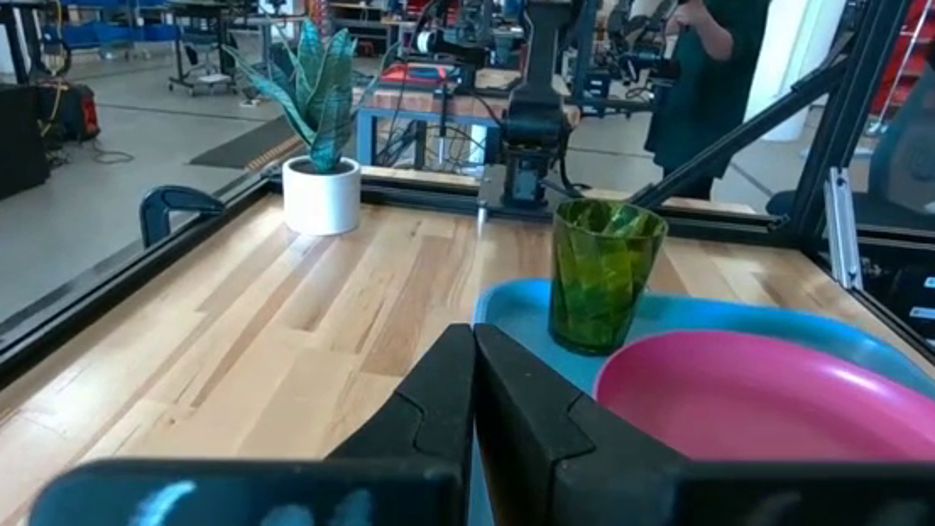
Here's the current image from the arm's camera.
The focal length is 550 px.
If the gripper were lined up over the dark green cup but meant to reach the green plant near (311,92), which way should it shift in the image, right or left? Left
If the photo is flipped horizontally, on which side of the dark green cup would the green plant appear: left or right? Right
